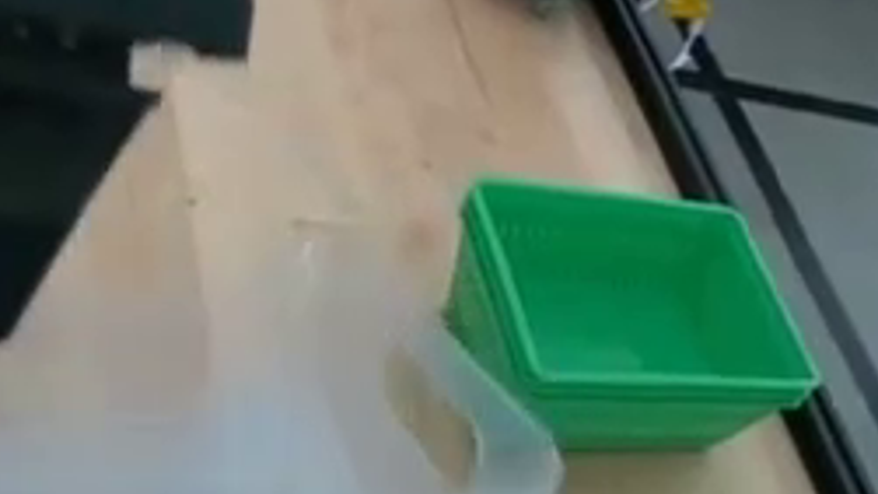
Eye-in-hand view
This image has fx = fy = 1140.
Wider than 40 centimetres? I mean the basket near (617, 310).

nope

